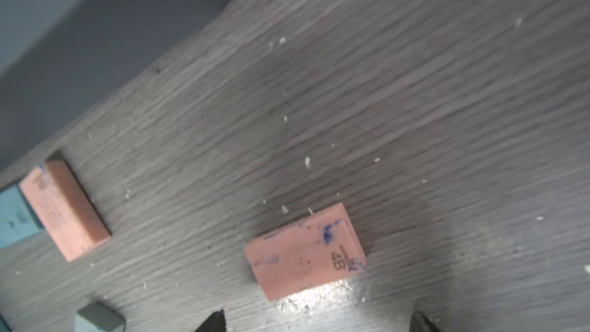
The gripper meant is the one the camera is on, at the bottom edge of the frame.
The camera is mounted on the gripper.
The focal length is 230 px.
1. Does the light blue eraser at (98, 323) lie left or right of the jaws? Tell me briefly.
I'm going with left.
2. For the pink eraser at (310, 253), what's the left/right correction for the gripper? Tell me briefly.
Best guess: 0.2 inches to the left.
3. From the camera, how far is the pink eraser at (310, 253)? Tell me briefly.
Maybe 3.6 inches.
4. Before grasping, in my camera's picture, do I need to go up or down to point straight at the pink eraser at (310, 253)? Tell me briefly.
Shift up.
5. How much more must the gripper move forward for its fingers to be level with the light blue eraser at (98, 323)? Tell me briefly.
1.0 inches forward.
